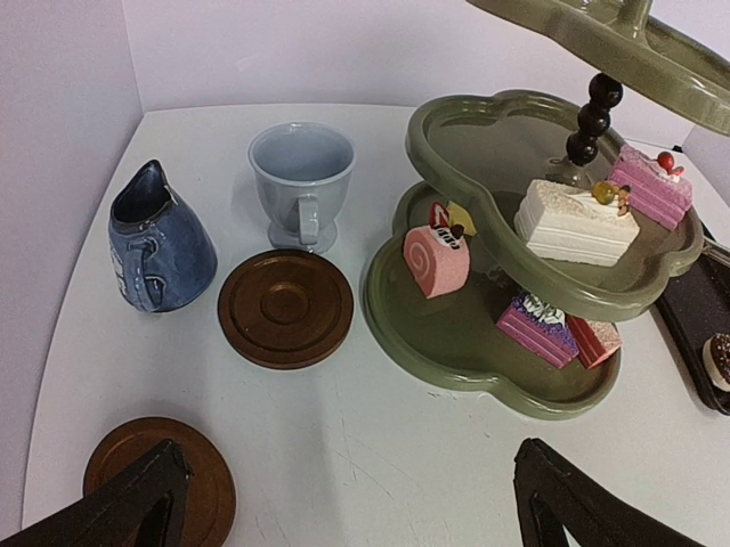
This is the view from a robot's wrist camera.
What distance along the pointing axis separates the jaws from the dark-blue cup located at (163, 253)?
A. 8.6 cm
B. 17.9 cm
B

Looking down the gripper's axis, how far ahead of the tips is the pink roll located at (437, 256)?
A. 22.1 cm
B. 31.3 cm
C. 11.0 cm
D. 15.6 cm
A

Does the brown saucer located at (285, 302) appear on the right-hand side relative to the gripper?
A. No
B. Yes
A

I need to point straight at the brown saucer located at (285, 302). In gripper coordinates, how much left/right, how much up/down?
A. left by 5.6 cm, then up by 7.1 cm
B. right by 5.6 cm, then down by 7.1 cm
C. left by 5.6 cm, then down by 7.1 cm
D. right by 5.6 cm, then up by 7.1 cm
C

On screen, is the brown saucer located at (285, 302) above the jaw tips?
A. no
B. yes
B

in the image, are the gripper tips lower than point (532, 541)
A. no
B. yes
A

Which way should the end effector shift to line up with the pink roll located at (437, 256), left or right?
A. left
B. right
B

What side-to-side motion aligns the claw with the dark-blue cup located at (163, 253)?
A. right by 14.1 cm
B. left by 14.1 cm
B

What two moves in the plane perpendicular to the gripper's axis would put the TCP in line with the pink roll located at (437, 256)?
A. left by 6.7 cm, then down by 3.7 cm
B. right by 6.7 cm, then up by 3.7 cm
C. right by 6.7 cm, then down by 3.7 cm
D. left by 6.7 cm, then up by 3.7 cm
C

